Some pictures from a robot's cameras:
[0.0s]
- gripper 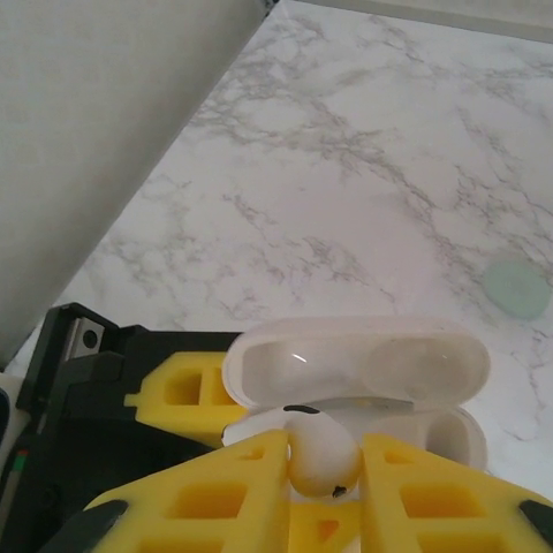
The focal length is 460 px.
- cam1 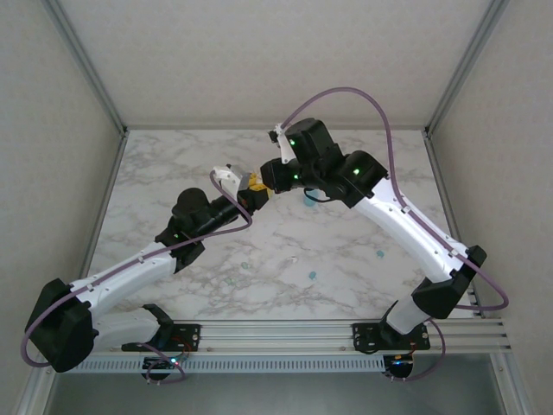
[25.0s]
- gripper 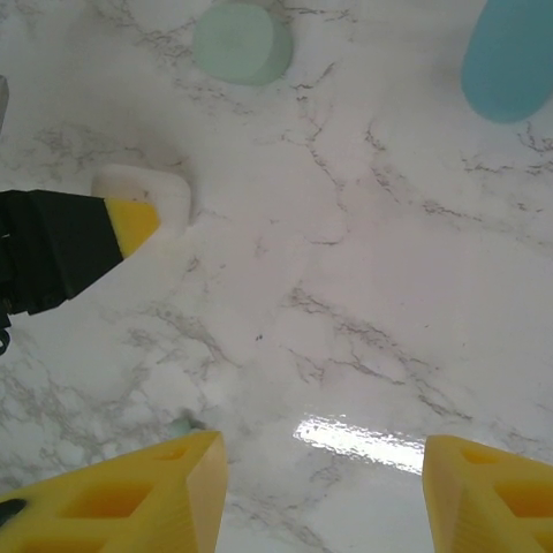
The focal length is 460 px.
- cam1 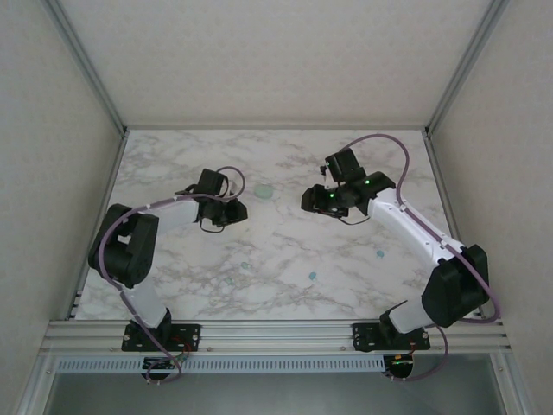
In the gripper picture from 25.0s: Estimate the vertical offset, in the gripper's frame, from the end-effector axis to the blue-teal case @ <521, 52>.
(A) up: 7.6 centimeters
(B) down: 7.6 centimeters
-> (A)
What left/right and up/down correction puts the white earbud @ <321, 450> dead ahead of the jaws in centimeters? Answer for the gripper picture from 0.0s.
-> left: 0.1 centimeters, then up: 0.8 centimeters
